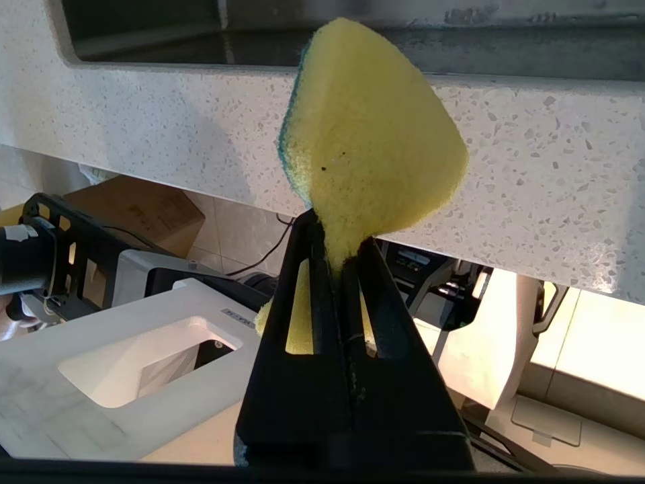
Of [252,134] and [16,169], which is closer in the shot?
[252,134]

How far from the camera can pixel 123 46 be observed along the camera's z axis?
439 millimetres

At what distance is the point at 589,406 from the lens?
3.810ft

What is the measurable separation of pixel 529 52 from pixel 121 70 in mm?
320

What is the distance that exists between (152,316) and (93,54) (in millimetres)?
268

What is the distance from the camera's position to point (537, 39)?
35.0 centimetres

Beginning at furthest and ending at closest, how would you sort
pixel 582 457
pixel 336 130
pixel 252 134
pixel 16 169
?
pixel 16 169
pixel 582 457
pixel 252 134
pixel 336 130

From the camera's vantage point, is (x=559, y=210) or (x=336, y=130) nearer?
(x=336, y=130)

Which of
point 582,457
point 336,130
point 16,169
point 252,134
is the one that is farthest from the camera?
point 16,169

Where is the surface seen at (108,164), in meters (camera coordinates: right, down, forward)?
(-0.214, -0.078, 0.419)

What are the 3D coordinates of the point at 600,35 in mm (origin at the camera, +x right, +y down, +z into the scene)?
(208, -155, 341)

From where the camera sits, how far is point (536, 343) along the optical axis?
0.961 m

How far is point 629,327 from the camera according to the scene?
105.5 cm

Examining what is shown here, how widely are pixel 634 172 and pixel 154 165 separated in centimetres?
34.1

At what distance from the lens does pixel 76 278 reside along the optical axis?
1.796 feet

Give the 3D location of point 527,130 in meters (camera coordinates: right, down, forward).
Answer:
(0.099, -0.054, 0.218)

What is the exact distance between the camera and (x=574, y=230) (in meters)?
0.225

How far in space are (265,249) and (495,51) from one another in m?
1.336

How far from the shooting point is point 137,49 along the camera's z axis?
44.6 cm

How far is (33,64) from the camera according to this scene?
422 mm

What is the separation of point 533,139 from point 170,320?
31.2 centimetres

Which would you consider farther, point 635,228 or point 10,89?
point 10,89

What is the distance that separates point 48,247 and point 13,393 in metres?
0.348
